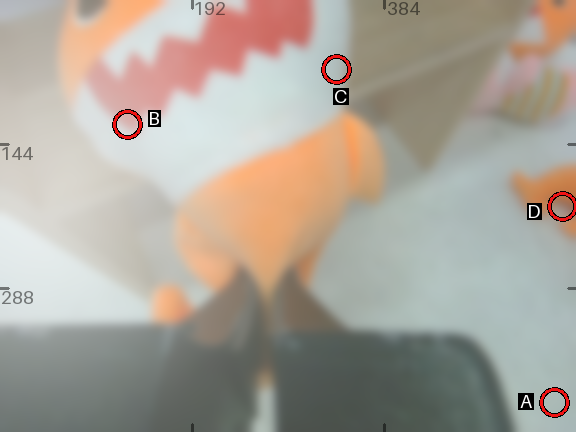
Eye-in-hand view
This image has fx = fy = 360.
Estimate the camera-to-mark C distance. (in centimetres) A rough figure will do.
13 cm
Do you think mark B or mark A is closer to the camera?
mark B
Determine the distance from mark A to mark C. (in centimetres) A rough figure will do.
41 cm
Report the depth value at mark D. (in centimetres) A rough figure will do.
44 cm
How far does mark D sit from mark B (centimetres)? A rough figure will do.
52 cm
